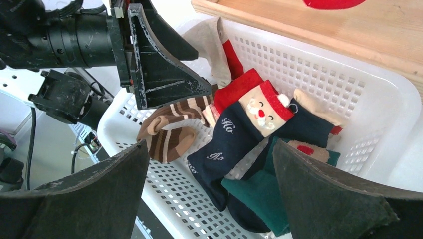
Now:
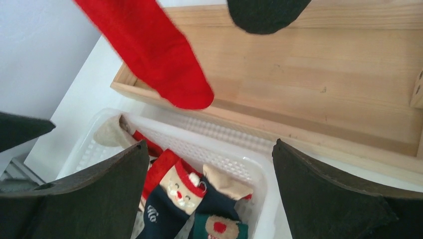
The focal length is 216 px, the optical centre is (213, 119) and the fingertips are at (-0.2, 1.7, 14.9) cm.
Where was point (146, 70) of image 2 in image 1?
out of view
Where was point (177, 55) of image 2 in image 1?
out of view
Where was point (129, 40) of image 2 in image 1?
out of view
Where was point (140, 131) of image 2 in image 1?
[231, 41]
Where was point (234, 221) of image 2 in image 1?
[322, 148]
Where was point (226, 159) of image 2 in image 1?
[339, 78]
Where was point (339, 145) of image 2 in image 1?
out of view
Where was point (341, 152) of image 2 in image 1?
out of view
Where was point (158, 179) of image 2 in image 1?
[237, 96]
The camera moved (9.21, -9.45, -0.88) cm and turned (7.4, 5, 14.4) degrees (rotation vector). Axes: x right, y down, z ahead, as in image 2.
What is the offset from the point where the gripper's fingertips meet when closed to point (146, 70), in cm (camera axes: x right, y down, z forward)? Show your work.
Same point in image 1: out of view, so can't triangulate
Depth ≈ 20.6 cm
Right of the camera = (x - centre x) * depth / focal length = (146 - 213) * 20.6 / 216 = -6.4 cm
Down from the camera = (y - centre y) * depth / focal length = (70 - 119) * 20.6 / 216 = -4.7 cm
From the fingertips = (right, down, depth) - fingertips = (-6.4, -4.7, 20.6) - (-0.2, 1.7, 14.9) = (-6.2, -6.4, 5.7) cm
Between the fingers? no
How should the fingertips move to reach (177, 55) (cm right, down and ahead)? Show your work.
Same point in image 1: out of view, so can't triangulate
Depth ≈ 20.0 cm
Right of the camera = (x - centre x) * depth / focal length = (177 - 213) * 20.0 / 216 = -3.3 cm
Down from the camera = (y - centre y) * depth / focal length = (55 - 119) * 20.0 / 216 = -5.9 cm
From the fingertips = (right, down, depth) - fingertips = (-3.3, -5.9, 20.0) - (-0.2, 1.7, 14.9) = (-3.1, -7.6, 5.1) cm
Between the fingers? no
